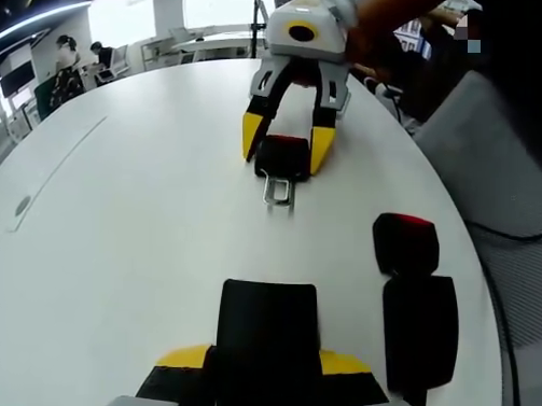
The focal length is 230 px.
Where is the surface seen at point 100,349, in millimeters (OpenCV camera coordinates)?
(-117, 94, 98)

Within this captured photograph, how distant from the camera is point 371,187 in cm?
21.7

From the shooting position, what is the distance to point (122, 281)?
13.6 cm

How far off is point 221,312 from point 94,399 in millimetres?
120

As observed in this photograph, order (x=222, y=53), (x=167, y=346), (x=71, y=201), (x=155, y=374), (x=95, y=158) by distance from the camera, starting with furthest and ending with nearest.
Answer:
(x=222, y=53), (x=95, y=158), (x=71, y=201), (x=167, y=346), (x=155, y=374)

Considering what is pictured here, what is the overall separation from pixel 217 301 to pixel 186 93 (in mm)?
427

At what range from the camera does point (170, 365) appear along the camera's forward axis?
0.234 ft

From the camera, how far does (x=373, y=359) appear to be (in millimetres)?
108

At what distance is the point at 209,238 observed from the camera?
0.547 feet

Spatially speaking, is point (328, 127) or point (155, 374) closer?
point (155, 374)

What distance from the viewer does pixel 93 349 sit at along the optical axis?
3.80 inches

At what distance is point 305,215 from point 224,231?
66mm

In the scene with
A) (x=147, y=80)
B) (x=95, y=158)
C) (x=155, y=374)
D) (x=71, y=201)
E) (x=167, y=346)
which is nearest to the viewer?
(x=155, y=374)

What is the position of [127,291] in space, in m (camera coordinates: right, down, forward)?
(-0.103, 0.060, 0.131)

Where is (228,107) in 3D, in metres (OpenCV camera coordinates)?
(-0.065, -0.157, 0.342)

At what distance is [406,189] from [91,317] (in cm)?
32.1

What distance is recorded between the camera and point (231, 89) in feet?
1.344

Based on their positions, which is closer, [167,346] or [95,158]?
[167,346]

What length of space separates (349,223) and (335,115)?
106 mm

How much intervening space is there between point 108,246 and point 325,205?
19.4 cm

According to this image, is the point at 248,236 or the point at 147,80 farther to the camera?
the point at 147,80

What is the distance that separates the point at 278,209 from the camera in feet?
0.622

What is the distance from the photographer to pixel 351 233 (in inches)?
6.94
